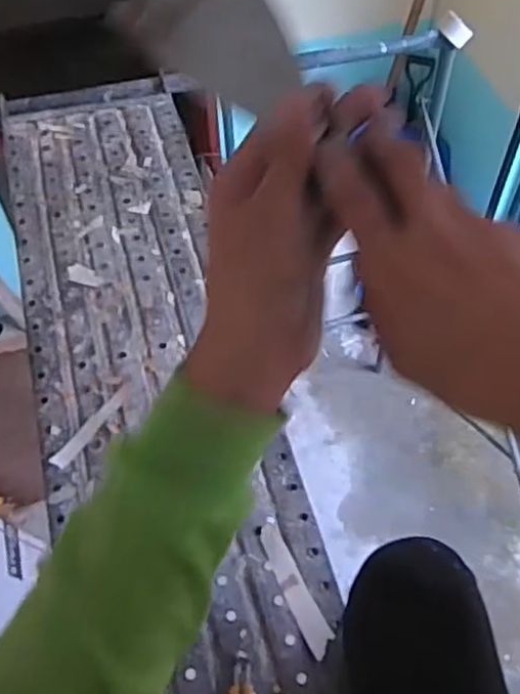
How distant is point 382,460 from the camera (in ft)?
8.844

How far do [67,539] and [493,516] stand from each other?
7.654 feet

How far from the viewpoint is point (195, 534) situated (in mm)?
327

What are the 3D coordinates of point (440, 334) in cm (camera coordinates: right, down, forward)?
(7.2, -0.5, 27.5)

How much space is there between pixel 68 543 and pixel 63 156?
1.200 metres

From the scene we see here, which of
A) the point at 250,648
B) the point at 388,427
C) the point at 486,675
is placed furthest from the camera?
the point at 388,427

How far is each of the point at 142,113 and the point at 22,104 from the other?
247 millimetres

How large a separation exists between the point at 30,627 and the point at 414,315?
23.7cm

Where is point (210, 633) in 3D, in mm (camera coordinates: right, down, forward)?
(-65, 380, 946)

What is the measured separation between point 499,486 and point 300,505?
1.628 metres

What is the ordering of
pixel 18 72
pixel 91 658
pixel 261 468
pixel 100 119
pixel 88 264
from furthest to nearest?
pixel 18 72 → pixel 100 119 → pixel 88 264 → pixel 261 468 → pixel 91 658

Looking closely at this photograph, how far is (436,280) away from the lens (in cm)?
27.4

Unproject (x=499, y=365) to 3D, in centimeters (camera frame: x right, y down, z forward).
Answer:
(9.3, 0.7, 26.5)

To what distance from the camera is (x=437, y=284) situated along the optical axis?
27.3cm

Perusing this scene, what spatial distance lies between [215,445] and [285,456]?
2.541ft

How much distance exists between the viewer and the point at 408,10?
240.9 centimetres

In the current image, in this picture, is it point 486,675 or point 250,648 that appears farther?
point 250,648

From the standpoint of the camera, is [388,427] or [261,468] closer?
[261,468]

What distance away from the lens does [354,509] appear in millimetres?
2705

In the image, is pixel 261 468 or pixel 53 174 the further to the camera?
pixel 53 174

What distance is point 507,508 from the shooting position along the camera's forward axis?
240.3 cm

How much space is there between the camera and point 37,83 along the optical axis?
6.770 feet

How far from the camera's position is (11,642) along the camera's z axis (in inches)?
13.91
